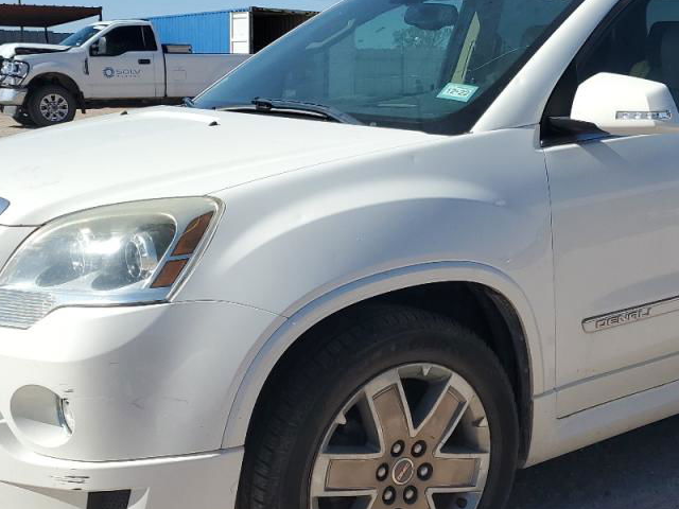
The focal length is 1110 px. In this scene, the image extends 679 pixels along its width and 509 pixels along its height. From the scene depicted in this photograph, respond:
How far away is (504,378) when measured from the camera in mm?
3097

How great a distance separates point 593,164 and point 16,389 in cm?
172

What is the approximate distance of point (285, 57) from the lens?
423 cm

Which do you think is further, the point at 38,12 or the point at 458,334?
the point at 38,12

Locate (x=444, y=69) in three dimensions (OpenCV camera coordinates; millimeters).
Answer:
(334, -589, 3533)

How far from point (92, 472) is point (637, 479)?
82.7 inches

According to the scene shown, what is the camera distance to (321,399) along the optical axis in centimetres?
276

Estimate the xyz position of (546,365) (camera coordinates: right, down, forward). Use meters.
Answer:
(0.61, 0.33, 3.20)

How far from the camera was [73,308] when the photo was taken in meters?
2.63

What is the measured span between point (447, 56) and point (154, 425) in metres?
1.63

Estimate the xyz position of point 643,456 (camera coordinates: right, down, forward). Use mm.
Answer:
(1157, 771, 4102)

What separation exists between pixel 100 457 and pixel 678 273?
6.12 feet

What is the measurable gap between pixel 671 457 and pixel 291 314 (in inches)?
80.5

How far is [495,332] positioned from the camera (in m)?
3.22

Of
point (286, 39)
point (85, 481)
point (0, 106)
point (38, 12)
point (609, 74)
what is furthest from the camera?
point (38, 12)

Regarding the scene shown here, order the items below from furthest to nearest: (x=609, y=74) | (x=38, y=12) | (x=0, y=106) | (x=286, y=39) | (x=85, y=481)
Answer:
(x=38, y=12) > (x=0, y=106) > (x=286, y=39) > (x=609, y=74) > (x=85, y=481)

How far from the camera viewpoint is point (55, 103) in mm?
21251

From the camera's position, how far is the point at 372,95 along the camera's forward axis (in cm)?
358

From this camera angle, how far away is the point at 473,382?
3.03 metres

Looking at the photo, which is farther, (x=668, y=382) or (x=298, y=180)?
(x=668, y=382)

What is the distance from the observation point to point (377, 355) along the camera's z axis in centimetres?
283

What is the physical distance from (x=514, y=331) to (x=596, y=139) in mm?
642
